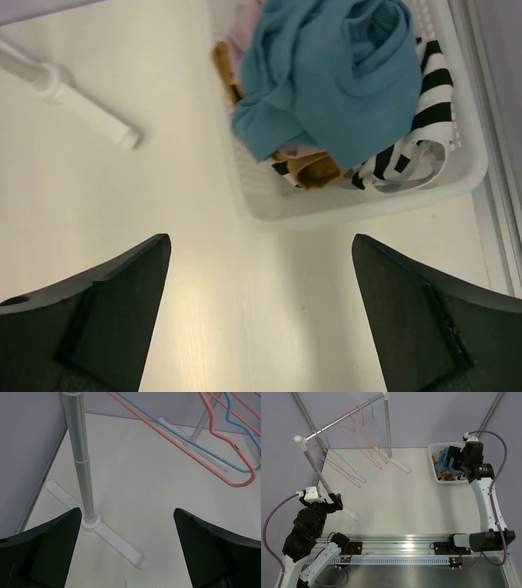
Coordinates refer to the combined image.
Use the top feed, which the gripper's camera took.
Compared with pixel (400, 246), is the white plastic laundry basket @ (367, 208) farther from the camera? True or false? False
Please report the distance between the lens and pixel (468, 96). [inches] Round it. 13 inches
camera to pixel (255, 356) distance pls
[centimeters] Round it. 43 centimeters
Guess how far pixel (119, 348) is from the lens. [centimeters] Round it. 10 centimeters
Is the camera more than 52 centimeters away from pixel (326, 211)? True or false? False
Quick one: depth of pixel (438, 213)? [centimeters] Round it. 42 centimeters
